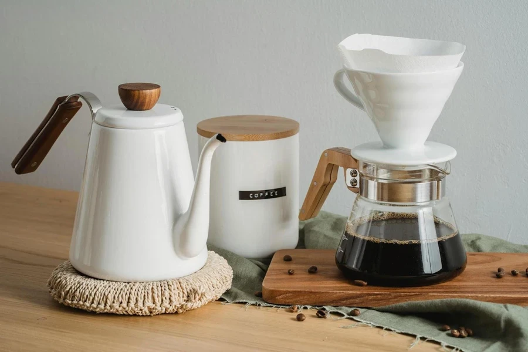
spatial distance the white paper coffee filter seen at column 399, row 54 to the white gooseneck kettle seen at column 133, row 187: 31cm.
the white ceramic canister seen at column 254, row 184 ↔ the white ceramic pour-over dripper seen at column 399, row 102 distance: 22cm.
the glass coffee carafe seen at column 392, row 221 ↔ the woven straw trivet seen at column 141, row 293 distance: 26cm.
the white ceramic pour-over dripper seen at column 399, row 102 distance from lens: 91cm.
